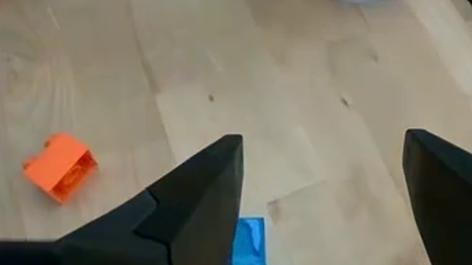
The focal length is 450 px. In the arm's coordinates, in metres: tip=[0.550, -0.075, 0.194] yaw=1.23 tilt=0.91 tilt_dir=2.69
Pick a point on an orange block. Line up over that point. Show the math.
Orange block: at (58, 165)
Going straight down, the gripper lands at: (263, 255)
Error right in the image ≈ -0.118 m
Error up in the image ≈ 0.042 m
Image right, in the arm's axes = (cos(yaw), sin(yaw)) = (cos(1.23), sin(1.23)) = (0.334, 0.942)
Image up, in the arm's axes = (-sin(yaw), cos(yaw)) = (-0.942, 0.334)
Move = error right × image right + error up × image up = -0.118 × (0.334, 0.942) + 0.042 × (-0.942, 0.334) = (-0.079, -0.097) m
Goal = tip + move = (0.550, -0.075) + (-0.079, -0.097) = (0.471, -0.172) m
Length of the move = √((-0.079)² + (-0.097)²) = 0.125 m
Lined up before the move (within 0.02 m)? 0.125 ≥ 0.02, so no
